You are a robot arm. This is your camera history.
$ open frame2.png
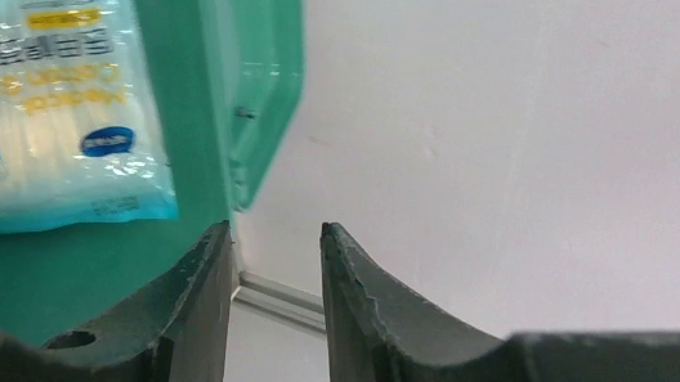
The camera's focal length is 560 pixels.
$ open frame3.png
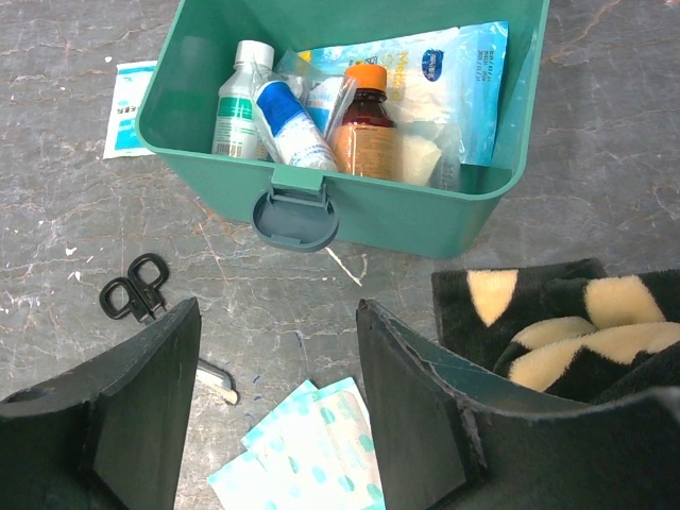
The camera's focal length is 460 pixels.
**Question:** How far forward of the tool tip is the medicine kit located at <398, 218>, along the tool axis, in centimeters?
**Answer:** Around 10.7 cm forward.

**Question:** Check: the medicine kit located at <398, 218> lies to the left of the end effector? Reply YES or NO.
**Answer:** NO

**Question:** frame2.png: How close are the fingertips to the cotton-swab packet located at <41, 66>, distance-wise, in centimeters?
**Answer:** It's 12.5 cm.

